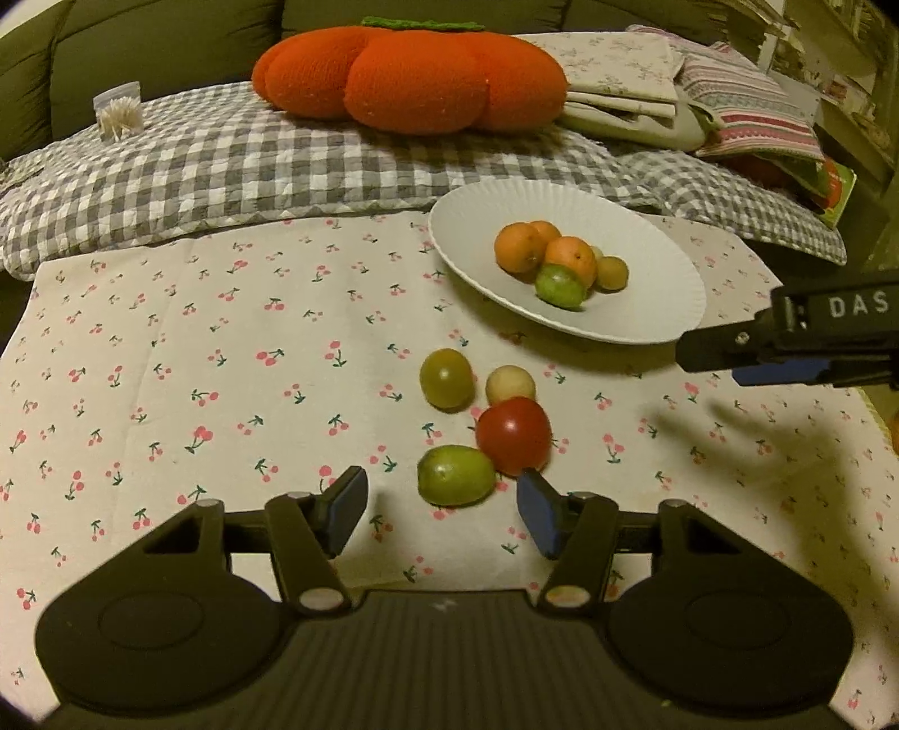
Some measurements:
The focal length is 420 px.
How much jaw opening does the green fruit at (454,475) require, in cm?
roughly 3.4 cm
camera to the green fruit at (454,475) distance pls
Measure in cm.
17.5 cm, roughly.
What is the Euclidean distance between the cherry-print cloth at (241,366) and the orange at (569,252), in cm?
Somewhere around 22.7 cm.
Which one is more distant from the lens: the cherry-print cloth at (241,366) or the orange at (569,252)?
I'd go with the orange.
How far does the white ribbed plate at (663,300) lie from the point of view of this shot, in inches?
10.9 in.
